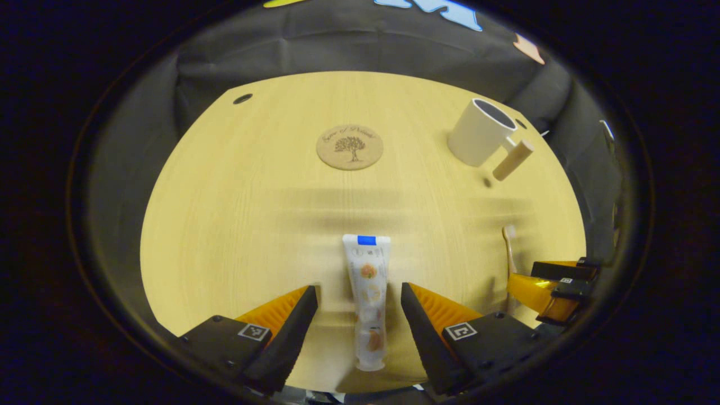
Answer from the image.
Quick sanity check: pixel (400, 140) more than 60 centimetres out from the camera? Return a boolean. false
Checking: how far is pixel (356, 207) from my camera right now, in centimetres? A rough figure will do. I'd estimate 21 centimetres.
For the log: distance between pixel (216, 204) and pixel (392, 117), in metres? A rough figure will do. Looks like 0.35 metres.
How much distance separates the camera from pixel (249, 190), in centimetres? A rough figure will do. The camera is 21 centimetres from pixel (249, 190).
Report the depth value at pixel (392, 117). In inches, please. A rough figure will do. Looks like 12 inches.
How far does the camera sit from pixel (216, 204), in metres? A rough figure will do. It's about 0.20 metres away.
